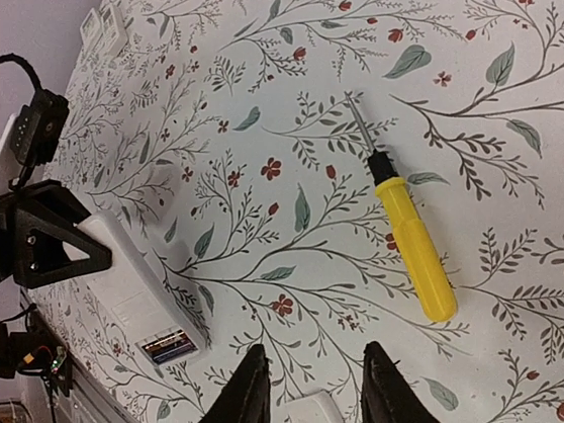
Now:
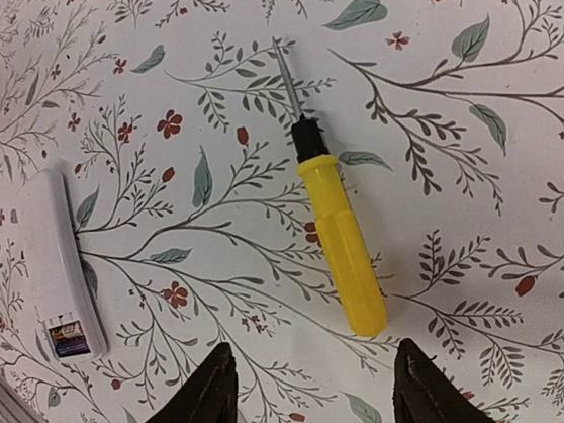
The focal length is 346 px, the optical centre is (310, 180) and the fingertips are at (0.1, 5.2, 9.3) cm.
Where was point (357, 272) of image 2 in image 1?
[428, 269]
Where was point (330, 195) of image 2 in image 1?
[401, 208]
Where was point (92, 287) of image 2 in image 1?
[208, 308]
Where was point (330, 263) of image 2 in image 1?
[406, 265]
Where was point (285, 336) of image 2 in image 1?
[374, 331]
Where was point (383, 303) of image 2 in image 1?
[452, 294]
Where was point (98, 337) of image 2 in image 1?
[213, 348]
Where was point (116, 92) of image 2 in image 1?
[223, 147]
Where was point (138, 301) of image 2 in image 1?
[250, 314]
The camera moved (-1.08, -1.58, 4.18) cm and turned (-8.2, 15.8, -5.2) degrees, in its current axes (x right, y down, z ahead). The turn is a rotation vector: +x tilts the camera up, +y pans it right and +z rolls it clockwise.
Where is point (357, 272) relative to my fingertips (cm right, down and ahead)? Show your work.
Same point in image 1: (428, 269)
Lens distortion: small
Without the rotation = (428, 269) rotated by (8.2, -15.8, 5.2) degrees = (321, 220)
Parallax in y = 220 − 272 = -52 px
Pixels from centre = 220 − 180 = 40 px
Depth = (focal length × move down − pixels from centre × move ahead) / parallax = (346 × (-1.58) − 40 × 4.18) / (-52) = (-546.68 − 167.2) / (-52) = -713.88 / (-52) = 13.7 cm
Right of the camera = (x − centre x) × depth / focal length = (357 − 310) × 13.7 / 346 = 1.9 cm
Down from the camera = (y − centre y) × depth / focal length = (272 − 180) × 13.7 / 346 = 3.6 cm
From the fingertips = (right, down, depth) − fingertips = (1.9, 3.6, 13.7) − (0.1, 5.2, 9.3) = (1.8, -1.6, 4.4) cm
Between the fingers? no
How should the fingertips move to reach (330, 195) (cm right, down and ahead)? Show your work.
Same point in image 1: (401, 208)
Lens distortion: small
Without the rotation = (401, 208) rotated by (8.2, -15.8, 5.2) degrees = (303, 162)
Parallax in y = 162 − 195 = -33 px
Pixels from centre = 162 − 180 = -18 px
Depth = (focal length × move down − pixels from centre × move ahead) / parallax = (346 × (-1.58) − (-18) × 4.18) / (-33) = (-546.68 − (-75.24)) / (-33) = -471.44 / (-33) = 14.3 cm
Right of the camera = (x − centre x) × depth / focal length = (330 − 310) × 14.3 / 346 = 0.8 cm
Down from the camera = (y − centre y) × depth / focal length = (195 − 180) × 14.3 / 346 = 0.6 cm
From the fingertips = (right, down, depth) − fingertips = (0.8, 0.6, 14.3) − (0.1, 5.2, 9.3) = (0.7, -4.6, 5.0) cm
Between the fingers? no
